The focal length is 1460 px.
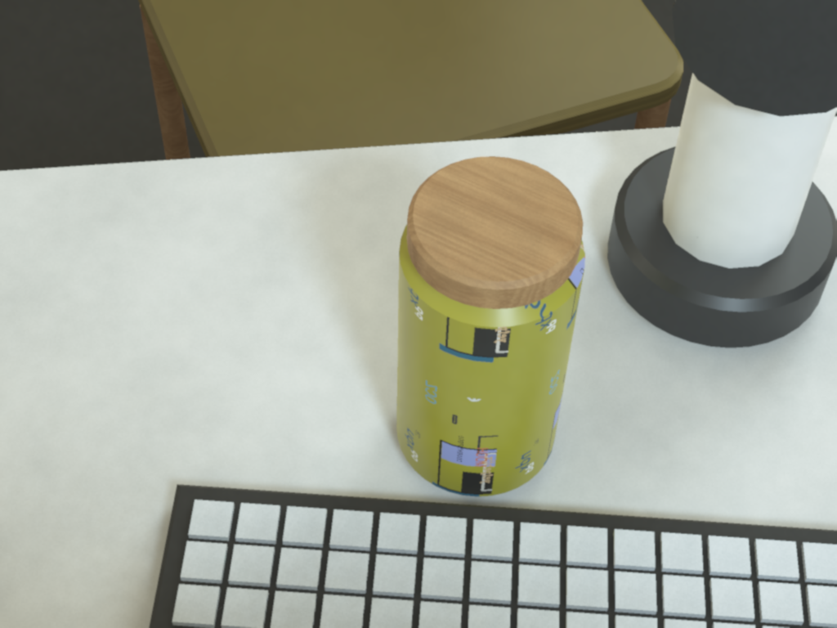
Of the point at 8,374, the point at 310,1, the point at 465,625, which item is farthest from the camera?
the point at 310,1

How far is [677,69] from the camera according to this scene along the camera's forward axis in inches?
51.99

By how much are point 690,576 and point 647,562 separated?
0.017 m

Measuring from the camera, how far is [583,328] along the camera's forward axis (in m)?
0.673

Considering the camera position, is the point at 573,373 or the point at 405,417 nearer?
the point at 405,417

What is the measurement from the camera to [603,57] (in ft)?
4.351

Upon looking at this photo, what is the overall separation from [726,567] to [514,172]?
18.2 cm

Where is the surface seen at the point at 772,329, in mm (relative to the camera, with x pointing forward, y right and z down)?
(657, 159, 7)

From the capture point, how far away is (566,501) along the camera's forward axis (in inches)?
24.32

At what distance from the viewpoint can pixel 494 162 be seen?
1.765 ft

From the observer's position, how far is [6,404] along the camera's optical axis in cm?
64.2

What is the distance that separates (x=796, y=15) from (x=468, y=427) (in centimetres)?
19.6

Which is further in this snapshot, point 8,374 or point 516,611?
point 8,374

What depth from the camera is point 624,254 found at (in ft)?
2.174

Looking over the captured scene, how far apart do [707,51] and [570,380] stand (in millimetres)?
173

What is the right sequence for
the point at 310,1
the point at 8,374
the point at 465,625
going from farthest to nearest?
the point at 310,1, the point at 8,374, the point at 465,625

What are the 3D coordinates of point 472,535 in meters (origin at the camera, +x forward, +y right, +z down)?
(0.591, 0.022, 0.090)

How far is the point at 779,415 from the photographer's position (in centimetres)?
64.6

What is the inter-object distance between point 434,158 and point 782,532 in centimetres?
26.0

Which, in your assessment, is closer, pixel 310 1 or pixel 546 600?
pixel 546 600

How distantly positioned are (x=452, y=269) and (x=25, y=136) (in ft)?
4.880

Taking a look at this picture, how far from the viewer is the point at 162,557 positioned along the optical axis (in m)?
0.598

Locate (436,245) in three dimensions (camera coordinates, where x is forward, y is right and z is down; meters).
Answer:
(0.513, 0.006, -0.024)
